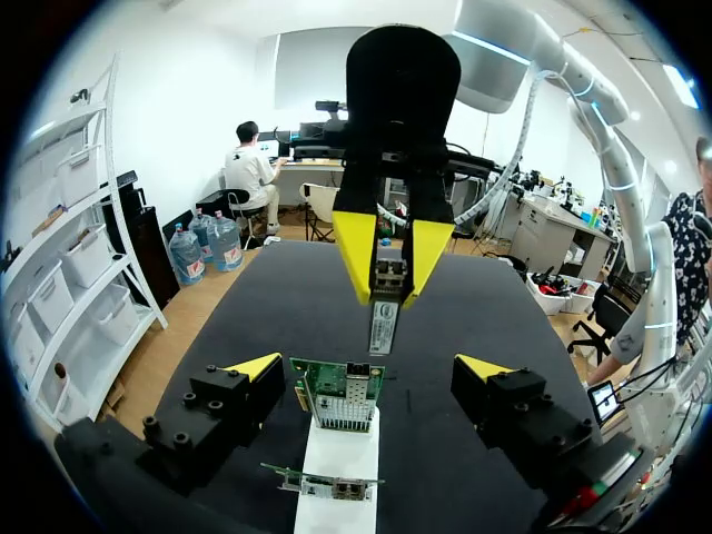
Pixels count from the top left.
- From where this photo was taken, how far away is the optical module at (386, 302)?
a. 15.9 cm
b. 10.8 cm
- b
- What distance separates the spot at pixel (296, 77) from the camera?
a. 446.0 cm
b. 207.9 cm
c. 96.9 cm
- b
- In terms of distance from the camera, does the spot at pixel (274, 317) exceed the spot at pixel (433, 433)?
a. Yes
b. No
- a
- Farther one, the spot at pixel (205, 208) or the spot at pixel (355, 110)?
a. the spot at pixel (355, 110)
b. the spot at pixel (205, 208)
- b
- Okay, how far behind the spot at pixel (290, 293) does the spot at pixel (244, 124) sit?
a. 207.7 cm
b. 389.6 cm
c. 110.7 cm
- c
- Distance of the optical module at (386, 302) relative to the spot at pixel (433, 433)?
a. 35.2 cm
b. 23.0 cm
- b
